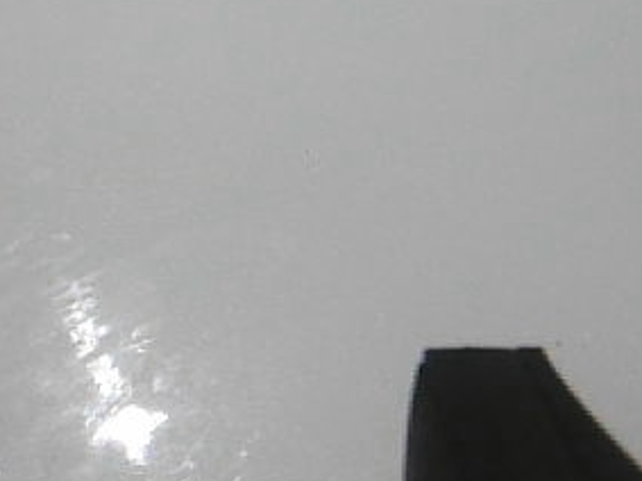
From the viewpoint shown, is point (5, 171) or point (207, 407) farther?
point (5, 171)

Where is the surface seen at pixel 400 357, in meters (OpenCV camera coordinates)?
(0.030, 0.045, 0.445)

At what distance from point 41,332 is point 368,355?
13.0 cm

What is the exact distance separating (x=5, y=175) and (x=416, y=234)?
0.607ft

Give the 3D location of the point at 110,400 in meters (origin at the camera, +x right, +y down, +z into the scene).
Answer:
(-0.081, 0.061, 0.425)

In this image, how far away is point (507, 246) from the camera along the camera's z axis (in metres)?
0.48

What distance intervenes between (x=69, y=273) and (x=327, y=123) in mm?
142

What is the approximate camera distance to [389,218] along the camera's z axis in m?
0.49

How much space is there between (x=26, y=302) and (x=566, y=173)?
24.2 centimetres

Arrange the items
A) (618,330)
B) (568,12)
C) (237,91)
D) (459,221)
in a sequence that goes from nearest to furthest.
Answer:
(618,330)
(459,221)
(237,91)
(568,12)

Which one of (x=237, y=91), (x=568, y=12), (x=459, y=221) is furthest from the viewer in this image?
(x=568, y=12)

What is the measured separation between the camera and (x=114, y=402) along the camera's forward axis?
0.42m

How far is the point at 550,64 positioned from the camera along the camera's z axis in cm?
55.3

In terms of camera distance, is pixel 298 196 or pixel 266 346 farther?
pixel 298 196

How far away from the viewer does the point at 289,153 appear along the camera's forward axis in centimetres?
50.9

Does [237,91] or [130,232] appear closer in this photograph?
[130,232]

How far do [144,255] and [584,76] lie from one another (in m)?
0.23

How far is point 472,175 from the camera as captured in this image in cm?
50.5

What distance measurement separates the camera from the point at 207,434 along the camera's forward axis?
419mm

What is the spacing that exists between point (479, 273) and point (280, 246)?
8.3 cm

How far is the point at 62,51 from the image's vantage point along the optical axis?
0.55 metres

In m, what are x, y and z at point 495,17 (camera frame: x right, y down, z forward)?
(0.089, -0.114, 0.574)

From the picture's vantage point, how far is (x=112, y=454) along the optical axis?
0.41 meters
